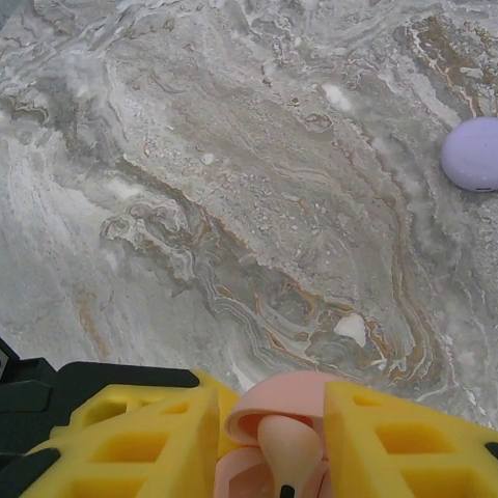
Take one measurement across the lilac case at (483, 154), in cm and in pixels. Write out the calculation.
True span ≈ 4.9 cm
Opposite edges: (483, 117), (483, 191)
Span in pixels = 191 - 117 = 74 px
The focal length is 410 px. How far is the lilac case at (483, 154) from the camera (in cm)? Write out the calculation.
Depth = focal length * true span / span in pixels = 410 * 4.9 / 74 = 27.1 cm
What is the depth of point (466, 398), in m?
0.23
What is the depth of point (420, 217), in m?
0.27
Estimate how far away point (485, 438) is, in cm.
6.4
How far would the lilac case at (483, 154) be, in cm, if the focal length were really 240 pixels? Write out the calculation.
Depth = focal length * true span / span in pixels = 240 * 4.9 / 74 = 15.9 cm
